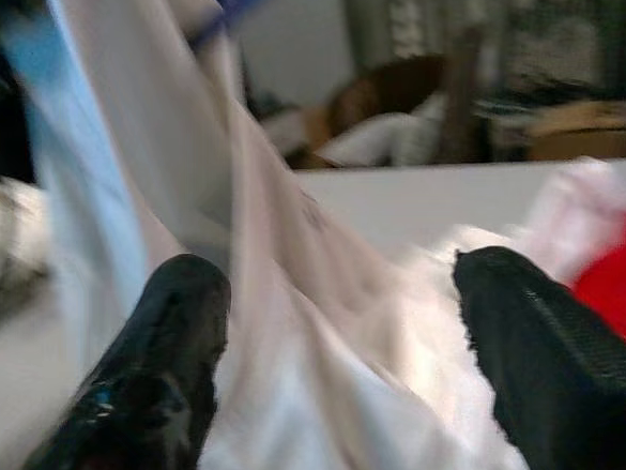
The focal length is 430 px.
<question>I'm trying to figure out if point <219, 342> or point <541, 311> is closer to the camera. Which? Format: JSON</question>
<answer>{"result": "point <541, 311>"}</answer>
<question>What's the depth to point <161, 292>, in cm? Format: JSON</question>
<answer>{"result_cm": 8.1}</answer>
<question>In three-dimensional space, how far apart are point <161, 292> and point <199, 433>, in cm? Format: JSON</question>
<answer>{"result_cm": 2.6}</answer>
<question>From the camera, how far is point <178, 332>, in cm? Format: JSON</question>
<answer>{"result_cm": 7.2}</answer>
